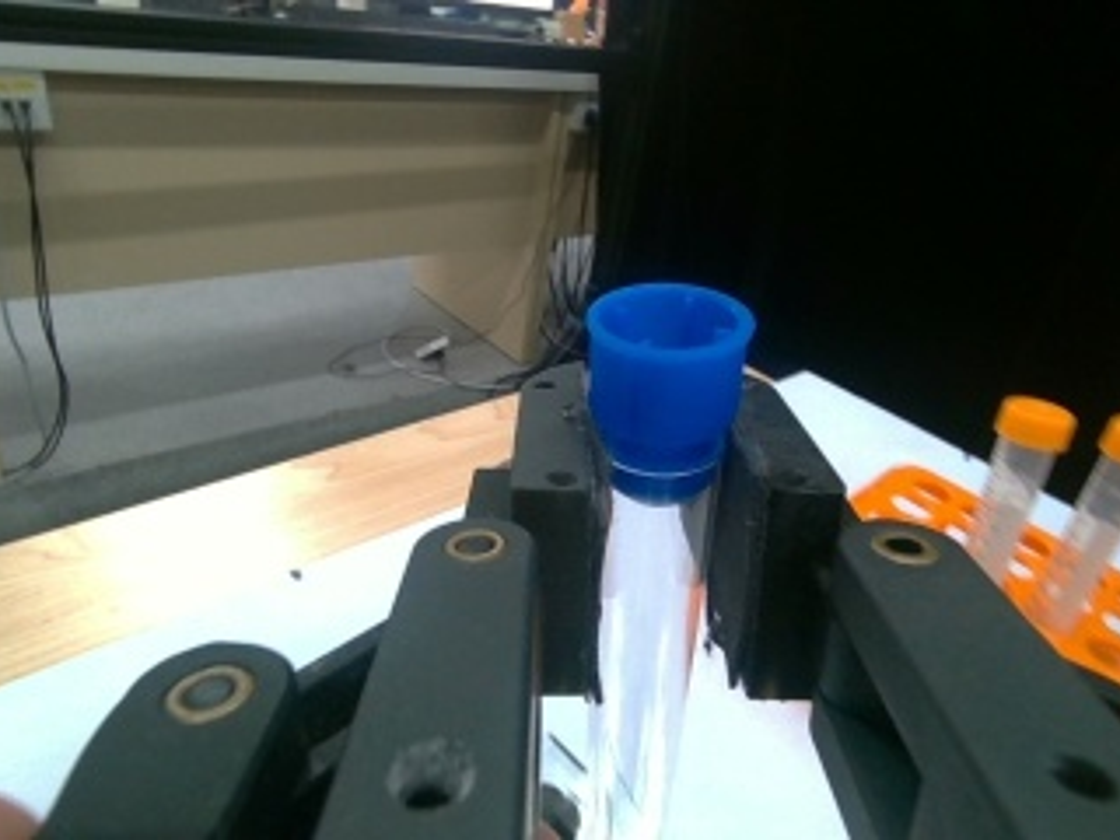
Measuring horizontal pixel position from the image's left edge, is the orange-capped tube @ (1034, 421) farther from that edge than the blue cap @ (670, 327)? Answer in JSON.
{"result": "yes"}
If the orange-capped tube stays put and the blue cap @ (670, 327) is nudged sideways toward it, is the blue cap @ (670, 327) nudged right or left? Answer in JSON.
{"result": "right"}
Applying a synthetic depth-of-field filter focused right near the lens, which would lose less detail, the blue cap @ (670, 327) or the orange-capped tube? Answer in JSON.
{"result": "the blue cap"}
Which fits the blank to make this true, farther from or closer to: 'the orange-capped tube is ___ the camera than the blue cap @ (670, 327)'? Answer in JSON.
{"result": "farther from"}
